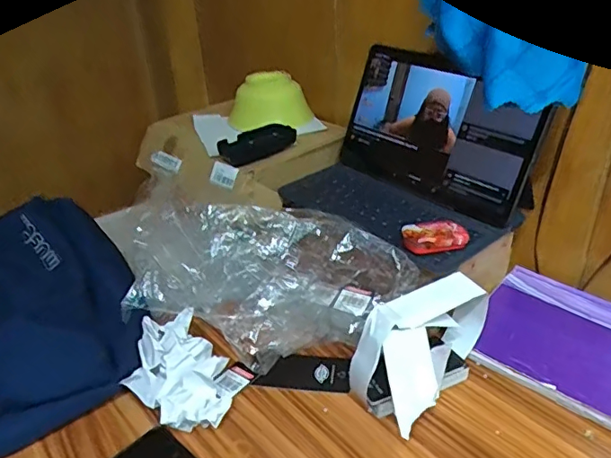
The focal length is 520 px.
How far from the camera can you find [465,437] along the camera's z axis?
488mm

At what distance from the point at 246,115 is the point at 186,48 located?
397 mm

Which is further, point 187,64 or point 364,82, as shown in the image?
point 187,64

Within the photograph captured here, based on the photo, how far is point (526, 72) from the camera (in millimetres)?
455

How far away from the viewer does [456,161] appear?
0.63 m

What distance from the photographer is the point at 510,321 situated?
0.61 metres

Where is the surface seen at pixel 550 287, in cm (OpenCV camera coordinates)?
(29.7, 7.1, 63.5)

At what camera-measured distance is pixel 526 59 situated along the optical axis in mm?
453

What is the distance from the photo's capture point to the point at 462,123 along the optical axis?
627 millimetres

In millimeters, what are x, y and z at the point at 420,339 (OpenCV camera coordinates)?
(107, 102, 484)

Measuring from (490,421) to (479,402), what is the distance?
0.073 feet

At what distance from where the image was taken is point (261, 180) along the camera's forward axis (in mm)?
696

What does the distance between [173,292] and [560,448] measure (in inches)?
15.57

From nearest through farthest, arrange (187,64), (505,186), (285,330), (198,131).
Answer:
(285,330) → (505,186) → (198,131) → (187,64)

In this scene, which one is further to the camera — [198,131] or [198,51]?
[198,51]

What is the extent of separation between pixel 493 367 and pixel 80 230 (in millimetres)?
525

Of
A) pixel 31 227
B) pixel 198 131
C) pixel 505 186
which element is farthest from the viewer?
pixel 198 131

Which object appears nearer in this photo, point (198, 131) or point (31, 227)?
point (31, 227)

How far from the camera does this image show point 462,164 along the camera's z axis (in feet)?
2.06

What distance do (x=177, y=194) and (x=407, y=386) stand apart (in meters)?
0.30

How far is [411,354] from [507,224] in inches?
8.23

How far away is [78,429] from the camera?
52.2 cm

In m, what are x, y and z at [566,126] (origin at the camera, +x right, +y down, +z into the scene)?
(0.274, -0.108, 0.549)
